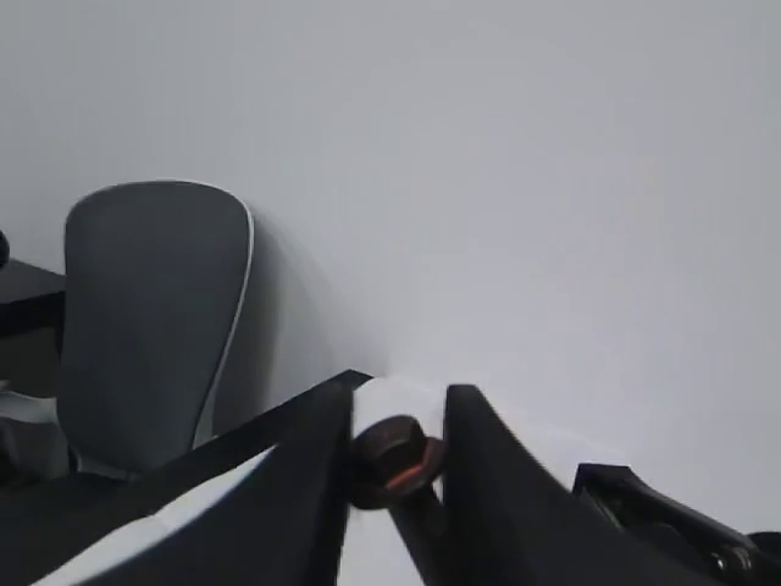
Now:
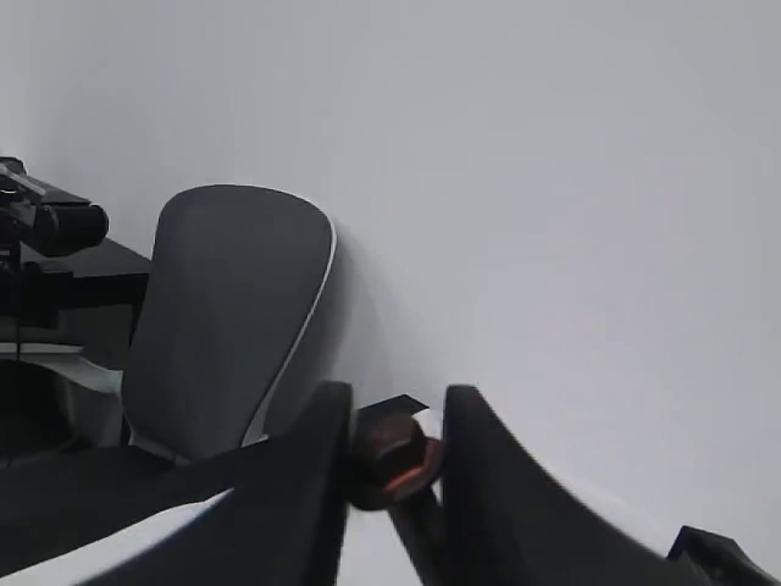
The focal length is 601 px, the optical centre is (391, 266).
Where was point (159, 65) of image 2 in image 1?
[35, 70]
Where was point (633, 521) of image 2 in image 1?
[581, 446]
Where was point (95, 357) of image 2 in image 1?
[24, 388]
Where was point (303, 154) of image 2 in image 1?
[205, 142]
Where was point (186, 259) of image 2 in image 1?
[100, 270]
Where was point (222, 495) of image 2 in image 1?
[172, 501]
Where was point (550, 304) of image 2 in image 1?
[474, 254]
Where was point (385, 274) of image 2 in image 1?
[310, 251]
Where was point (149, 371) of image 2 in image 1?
[83, 392]
